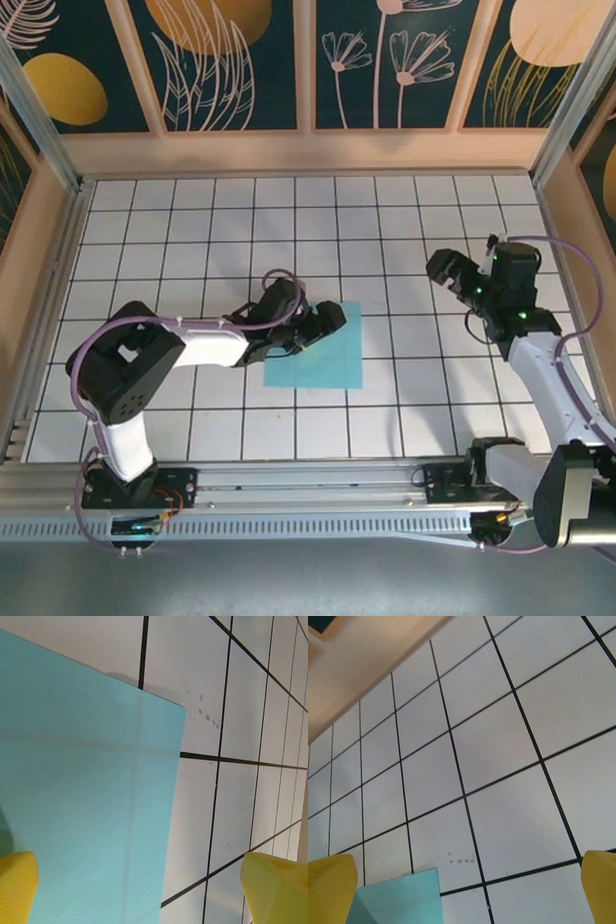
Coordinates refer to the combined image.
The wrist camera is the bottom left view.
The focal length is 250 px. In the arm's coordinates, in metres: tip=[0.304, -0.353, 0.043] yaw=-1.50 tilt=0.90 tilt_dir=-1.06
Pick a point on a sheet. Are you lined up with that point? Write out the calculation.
Sheet: at (59, 783)
Going straight down, the gripper lands at: (83, 840)
Error right in the picture: about -0.011 m
Error up in the picture: about 0.028 m
Picture right, in the arm's axes = (cos(yaw), sin(yaw)) = (cos(-1.50), sin(-1.50)) = (0.071, -0.997)
Picture up, in the arm's axes = (-sin(yaw), cos(yaw)) = (0.997, 0.071)
Move = error right * picture right + error up * picture up = -0.011 * (0.071, -0.997) + 0.028 * (0.997, 0.071) = (0.027, 0.013) m
Target = tip + move = (0.304, -0.353) + (0.027, 0.013) = (0.331, -0.340) m
Distance to move = sqrt(0.027^2 + 0.013^2) = 0.030 m
Lined up (within 0.02 m)? 0.030 >= 0.02, so no
